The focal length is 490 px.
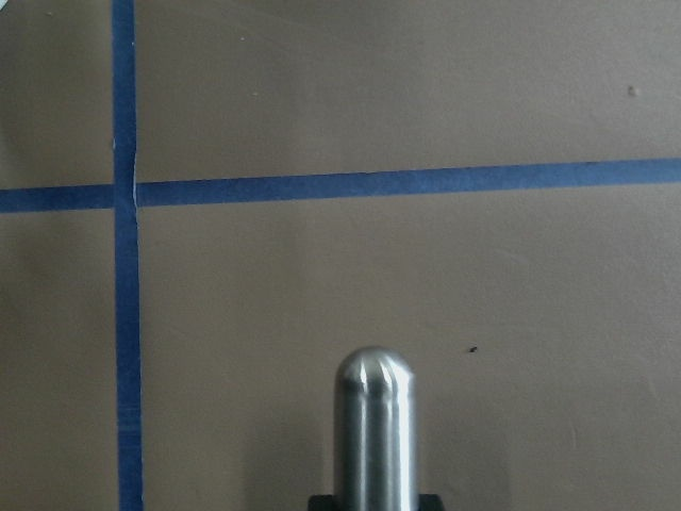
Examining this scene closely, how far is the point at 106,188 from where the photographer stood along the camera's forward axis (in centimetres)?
20.0

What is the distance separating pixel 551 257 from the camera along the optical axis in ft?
0.633

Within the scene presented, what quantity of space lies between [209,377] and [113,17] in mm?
153

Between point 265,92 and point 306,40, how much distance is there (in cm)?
2.7

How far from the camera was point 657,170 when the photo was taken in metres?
0.194

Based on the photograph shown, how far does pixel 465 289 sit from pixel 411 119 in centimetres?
7.1

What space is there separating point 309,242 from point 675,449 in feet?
0.528

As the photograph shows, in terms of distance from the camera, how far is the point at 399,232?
19.5 cm

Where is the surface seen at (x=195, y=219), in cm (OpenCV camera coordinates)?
(-5.8, -1.5, 19.8)

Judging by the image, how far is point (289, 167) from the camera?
19.8 centimetres

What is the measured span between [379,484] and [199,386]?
77 millimetres

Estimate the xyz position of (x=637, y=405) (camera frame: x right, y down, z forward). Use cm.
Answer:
(11.3, 5.6, 18.9)

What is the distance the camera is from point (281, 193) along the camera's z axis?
198 millimetres

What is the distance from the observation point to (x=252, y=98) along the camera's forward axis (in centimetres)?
20.0

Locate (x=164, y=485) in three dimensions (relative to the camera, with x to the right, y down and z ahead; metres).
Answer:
(-0.068, 0.088, 0.192)

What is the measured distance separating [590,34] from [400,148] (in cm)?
8.9

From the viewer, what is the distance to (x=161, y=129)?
0.201 m

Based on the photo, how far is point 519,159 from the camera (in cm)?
19.6
